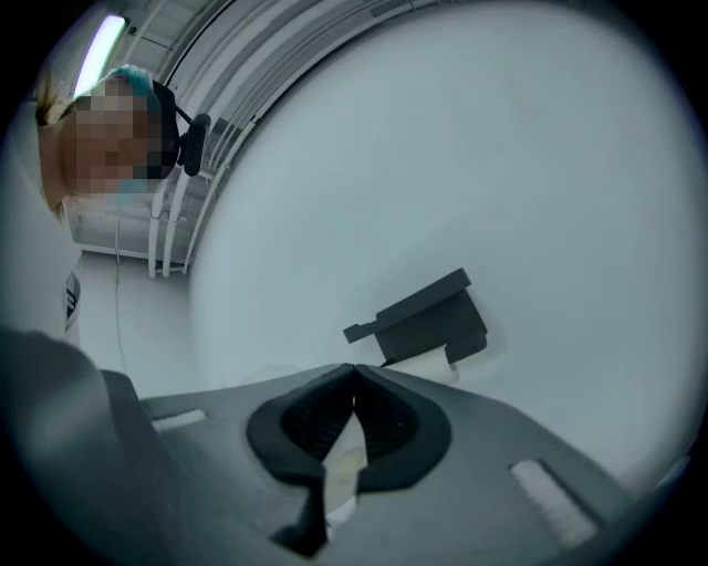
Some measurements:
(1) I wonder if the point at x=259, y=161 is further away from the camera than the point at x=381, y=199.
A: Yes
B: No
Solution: A
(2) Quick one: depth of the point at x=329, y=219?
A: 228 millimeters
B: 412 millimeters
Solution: B
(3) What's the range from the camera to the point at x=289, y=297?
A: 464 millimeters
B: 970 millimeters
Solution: A
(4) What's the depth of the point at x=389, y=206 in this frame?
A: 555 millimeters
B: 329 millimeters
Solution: B
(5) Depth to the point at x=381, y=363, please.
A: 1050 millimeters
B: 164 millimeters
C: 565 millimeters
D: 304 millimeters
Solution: D
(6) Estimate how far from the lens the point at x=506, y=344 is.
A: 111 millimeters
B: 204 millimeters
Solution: B
